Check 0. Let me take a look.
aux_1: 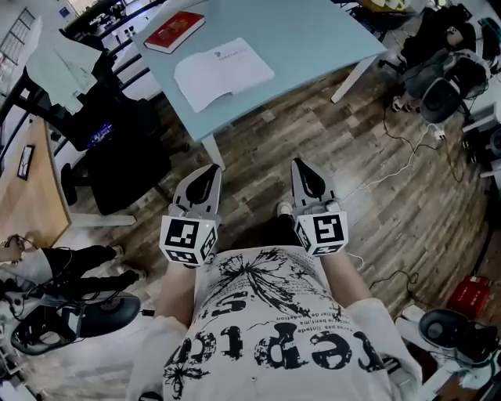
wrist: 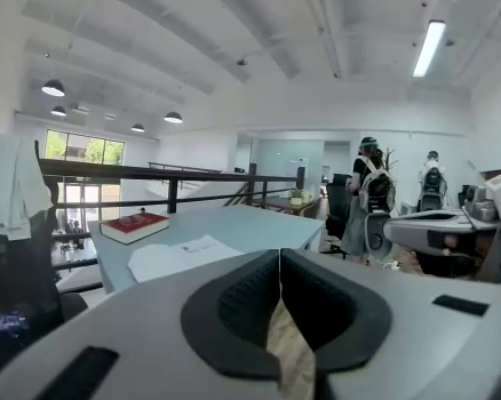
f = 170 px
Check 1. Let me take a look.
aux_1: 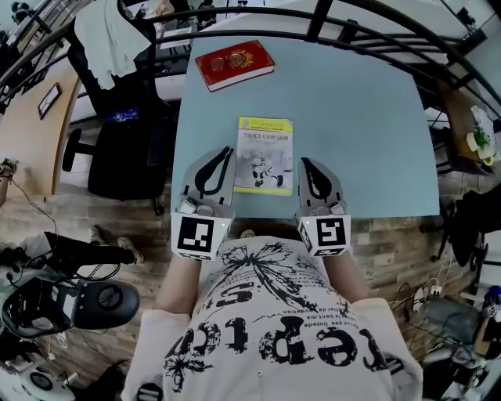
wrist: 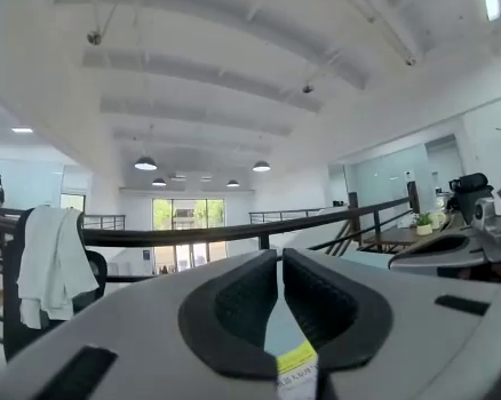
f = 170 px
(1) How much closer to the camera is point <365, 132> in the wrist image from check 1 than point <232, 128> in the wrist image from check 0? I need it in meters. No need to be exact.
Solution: 1.7
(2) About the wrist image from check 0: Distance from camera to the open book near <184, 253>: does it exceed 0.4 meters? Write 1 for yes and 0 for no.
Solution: 1
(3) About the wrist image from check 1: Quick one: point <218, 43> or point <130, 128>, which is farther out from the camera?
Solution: point <130, 128>
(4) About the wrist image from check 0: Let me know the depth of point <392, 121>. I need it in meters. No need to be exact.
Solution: 2.6
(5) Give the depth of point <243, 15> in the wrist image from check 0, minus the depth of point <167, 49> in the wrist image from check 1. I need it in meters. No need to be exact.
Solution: -0.4
